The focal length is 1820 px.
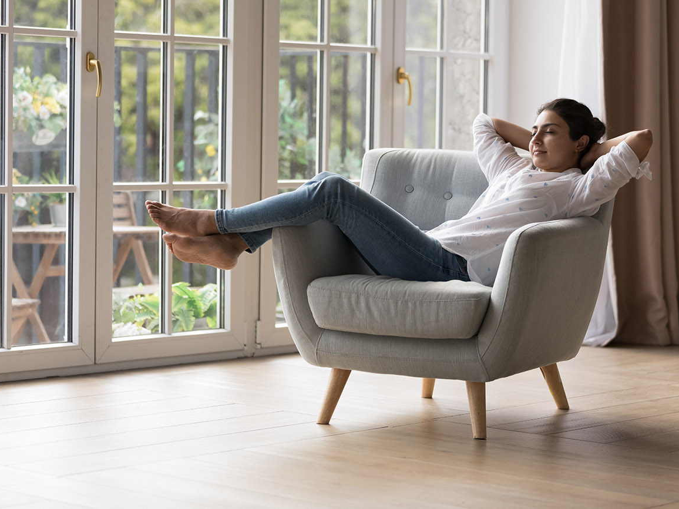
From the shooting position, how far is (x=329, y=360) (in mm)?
4815

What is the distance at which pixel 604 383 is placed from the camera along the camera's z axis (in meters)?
6.14

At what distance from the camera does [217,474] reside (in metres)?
3.92

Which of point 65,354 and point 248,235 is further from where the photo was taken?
point 65,354

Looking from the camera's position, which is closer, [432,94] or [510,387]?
[510,387]

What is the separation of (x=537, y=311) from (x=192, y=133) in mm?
2528

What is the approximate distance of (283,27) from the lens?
7062 millimetres

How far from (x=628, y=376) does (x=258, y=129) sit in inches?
67.0

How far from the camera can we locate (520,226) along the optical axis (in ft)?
16.3

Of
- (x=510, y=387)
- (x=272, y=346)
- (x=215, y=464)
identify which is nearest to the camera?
(x=215, y=464)

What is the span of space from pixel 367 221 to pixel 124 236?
5.92 ft

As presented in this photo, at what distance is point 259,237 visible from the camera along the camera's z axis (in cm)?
492

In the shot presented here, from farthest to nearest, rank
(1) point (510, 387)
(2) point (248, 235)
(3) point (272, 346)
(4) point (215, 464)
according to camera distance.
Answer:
(3) point (272, 346)
(1) point (510, 387)
(2) point (248, 235)
(4) point (215, 464)

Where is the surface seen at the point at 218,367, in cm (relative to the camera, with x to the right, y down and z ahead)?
(-44, 41, 657)

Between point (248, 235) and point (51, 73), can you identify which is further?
point (51, 73)

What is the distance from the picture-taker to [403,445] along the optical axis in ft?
14.7

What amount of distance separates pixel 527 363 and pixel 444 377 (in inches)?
8.9

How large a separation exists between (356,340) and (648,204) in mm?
3314

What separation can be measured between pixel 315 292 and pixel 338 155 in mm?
2759

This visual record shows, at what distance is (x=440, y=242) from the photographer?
508 centimetres

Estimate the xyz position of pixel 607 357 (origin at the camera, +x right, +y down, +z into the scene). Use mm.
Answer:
(1059, 407, 7194)

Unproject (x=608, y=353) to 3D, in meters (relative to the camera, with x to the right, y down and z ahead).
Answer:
(1.09, 0.40, 7.39)

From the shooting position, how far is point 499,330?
443 cm
